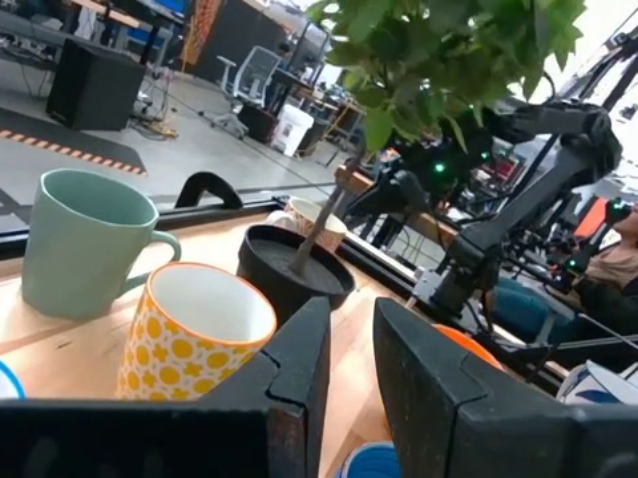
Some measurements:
With the camera unmoved, the horizontal direction the teal green mug near [99, 247] must move in to be centred is right.
To line the yellow-dotted mug near [182, 371] up with the gripper, the robot's other arm would have to move it in this image to the right.
The vertical direction in the picture that takes the teal green mug near [99, 247] to the yellow-dotted mug near [182, 371] is down.
